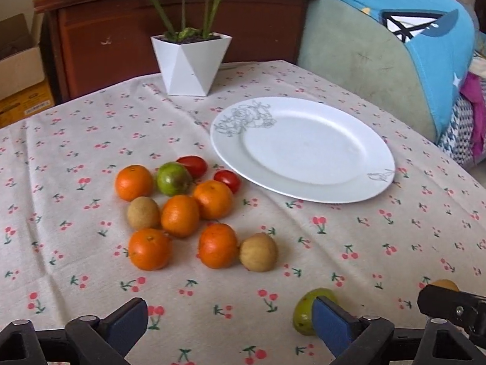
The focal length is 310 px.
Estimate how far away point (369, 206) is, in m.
0.279
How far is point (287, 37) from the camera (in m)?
0.513
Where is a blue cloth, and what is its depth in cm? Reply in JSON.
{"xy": [436, 29], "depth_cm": 31.3}
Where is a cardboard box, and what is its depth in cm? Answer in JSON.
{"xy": [8, 66], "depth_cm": 37.0}
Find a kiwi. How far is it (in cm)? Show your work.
Position in the image: (144, 211)
Edge pixels: (126, 214), (160, 211)
Size in pixels = √((160 - 126)² + (214 - 211)²) = 34 px
True size ≈ 2.6 cm
Depth = focal length × true size / size in pixels = 310 × 2.6 / 34 = 23.7 cm
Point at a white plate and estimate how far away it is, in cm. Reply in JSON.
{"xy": [300, 149], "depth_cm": 32.3}
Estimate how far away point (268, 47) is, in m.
0.511
